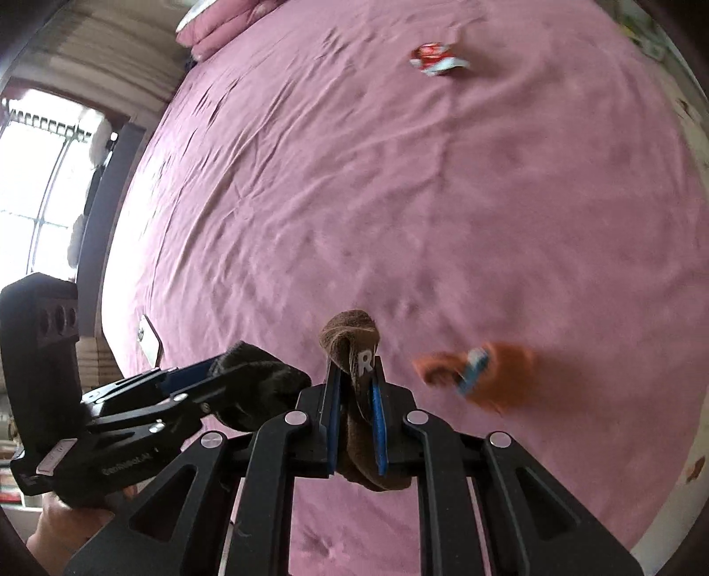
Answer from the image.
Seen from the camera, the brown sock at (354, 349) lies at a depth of 11.1 cm.
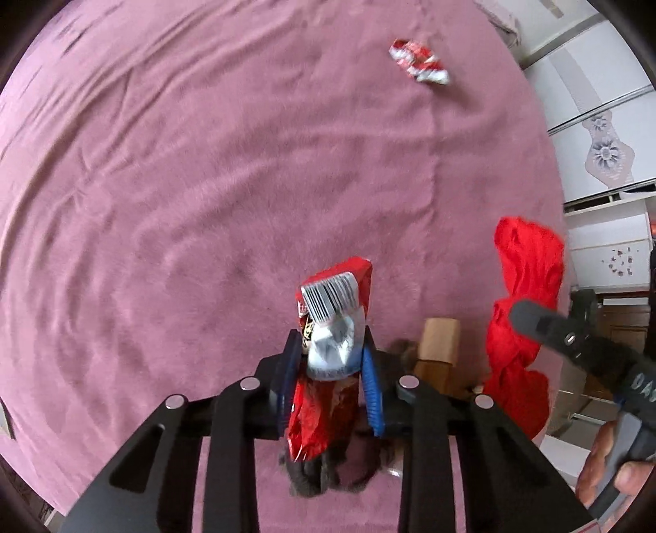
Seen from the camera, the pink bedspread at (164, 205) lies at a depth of 15.0 cm.
